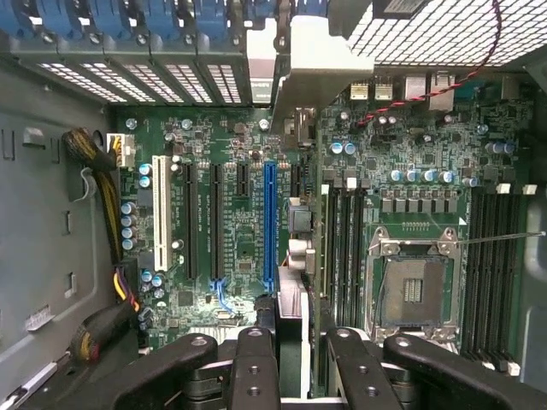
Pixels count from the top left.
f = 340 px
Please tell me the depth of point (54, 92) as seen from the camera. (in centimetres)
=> 18.8 cm
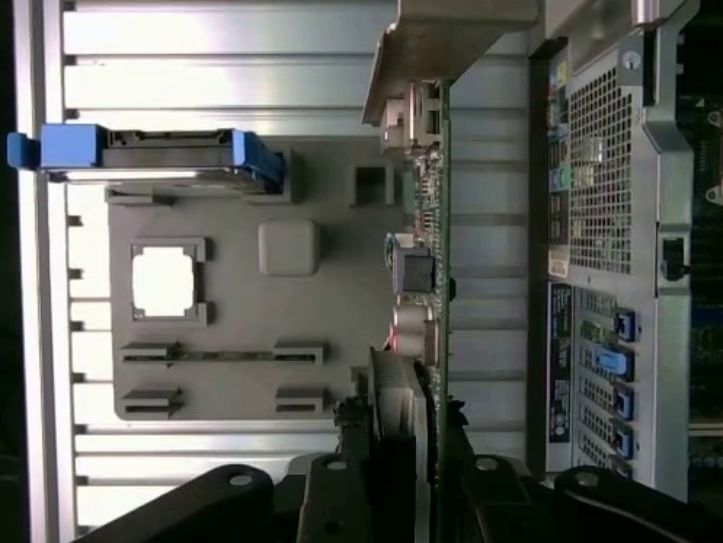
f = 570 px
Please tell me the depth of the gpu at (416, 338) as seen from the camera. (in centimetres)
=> 15.1 cm
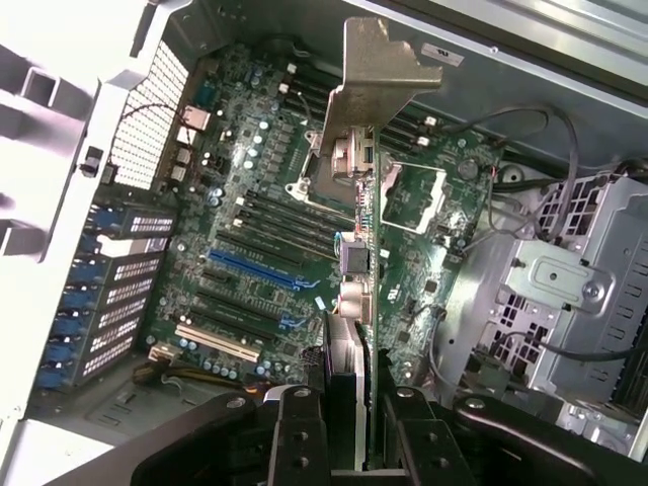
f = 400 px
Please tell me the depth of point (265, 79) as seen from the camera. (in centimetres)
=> 39.4 cm
